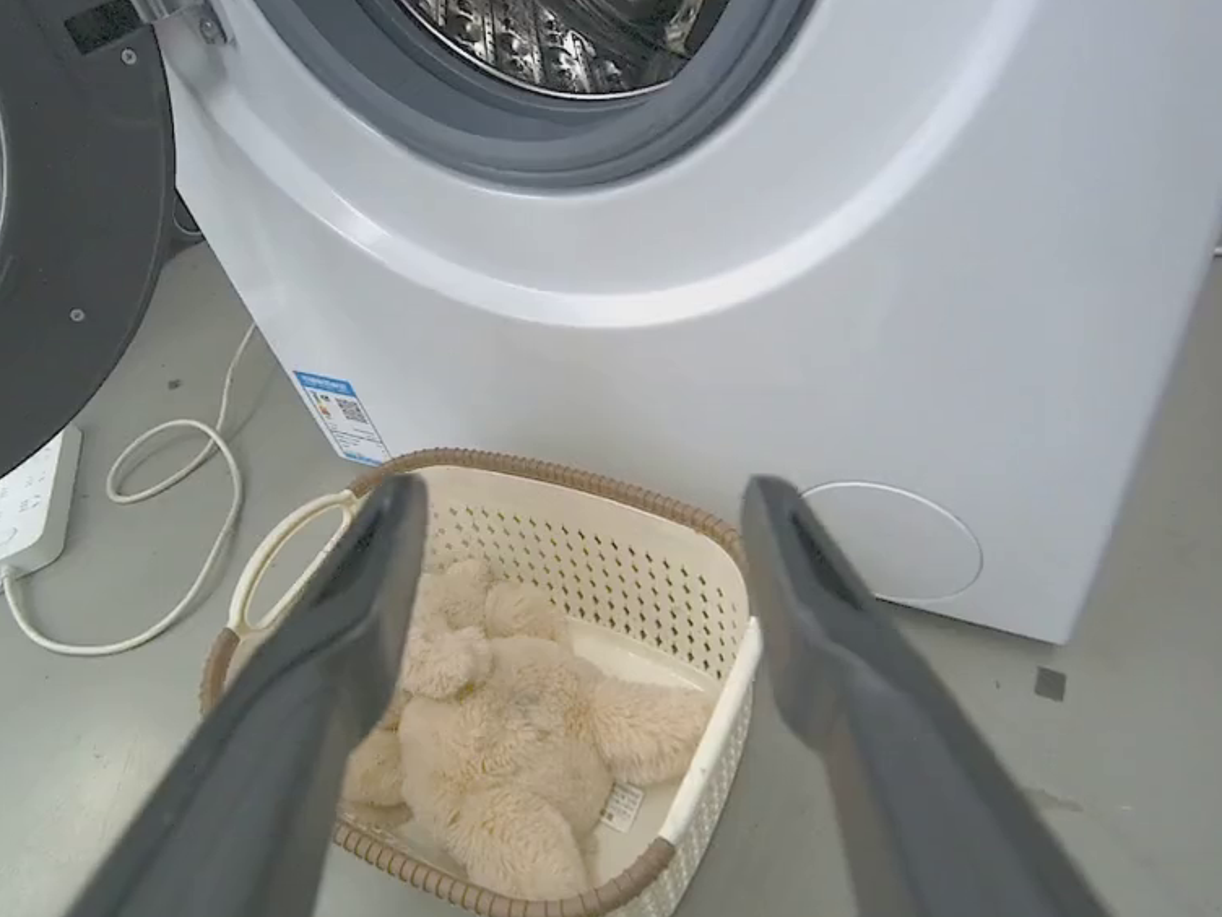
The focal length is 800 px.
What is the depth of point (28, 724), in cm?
67.7
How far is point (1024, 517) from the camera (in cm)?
42.3
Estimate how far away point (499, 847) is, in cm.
40.9
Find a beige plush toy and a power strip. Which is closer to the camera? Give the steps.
Beige plush toy: at (524, 730), depth ≈ 44.1 cm
Power strip: at (25, 506), depth ≈ 86.0 cm
Compare the depths: 44.1 < 86.0
Answer: beige plush toy
